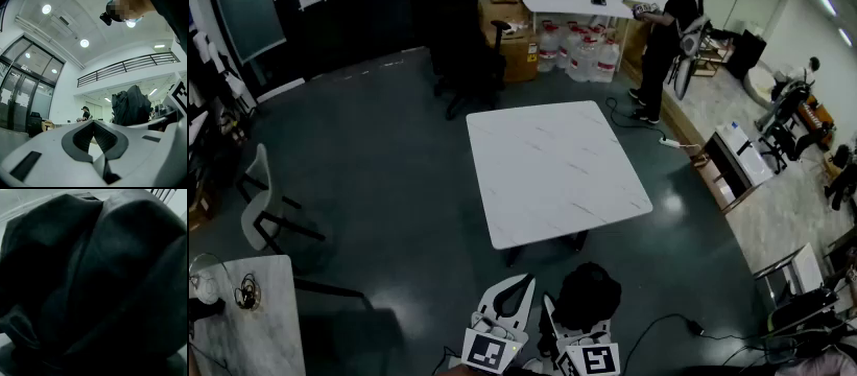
distance from the point at <91, 192> to the point at <24, 206> (cm) = 262
3D distance between the point at <27, 203> and the point at <26, 206> (cm) = 12
the point at <24, 206> depth from viewpoint (cm) = 299
the point at <26, 206> distance to camera (cm) = 303
the point at <27, 203> observed depth (cm) = 295
depth to the point at <91, 192> (cm) = 312
